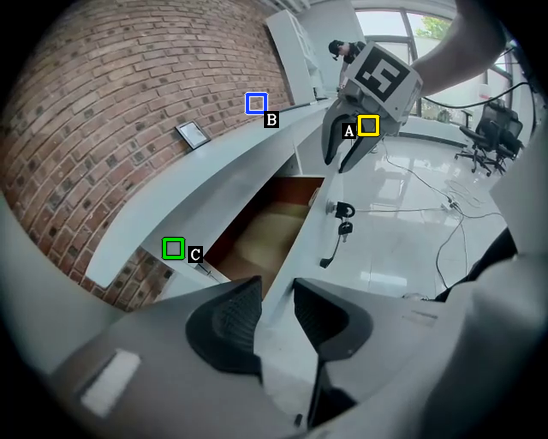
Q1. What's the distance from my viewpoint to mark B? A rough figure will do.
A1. Mark B has a depth from the camera of 81 cm.

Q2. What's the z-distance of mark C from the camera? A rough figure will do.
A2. The camera is separated from mark C by 11 cm.

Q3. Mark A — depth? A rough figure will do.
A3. Looking through the camera, mark A is about 15 cm away.

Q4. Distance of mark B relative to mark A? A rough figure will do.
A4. Mark A and mark B are 103 cm apart.

